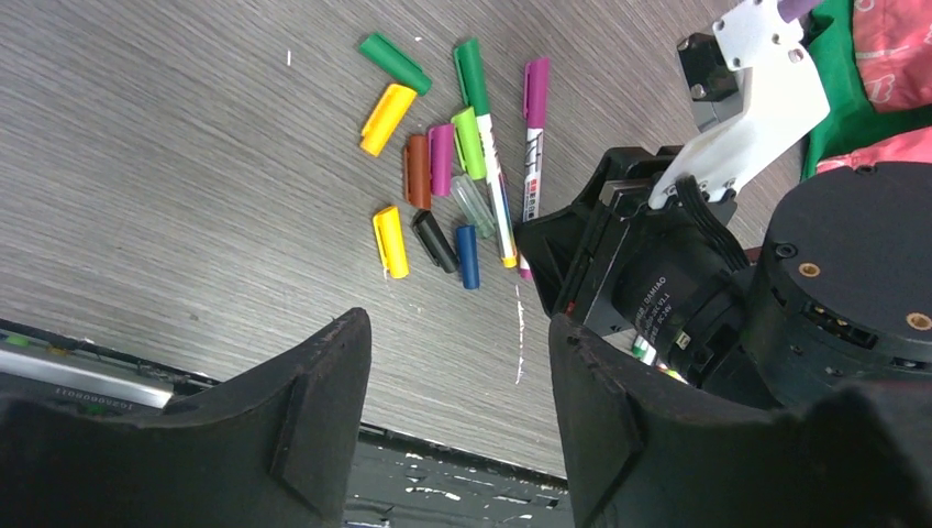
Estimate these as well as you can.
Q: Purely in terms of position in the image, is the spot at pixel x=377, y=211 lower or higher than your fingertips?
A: higher
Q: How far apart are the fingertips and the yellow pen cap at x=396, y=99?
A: 15.1 cm
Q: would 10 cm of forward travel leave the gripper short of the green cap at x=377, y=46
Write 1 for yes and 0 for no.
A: 1
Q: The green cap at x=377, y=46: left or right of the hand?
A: left
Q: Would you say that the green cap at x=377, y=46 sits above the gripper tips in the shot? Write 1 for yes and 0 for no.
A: 1
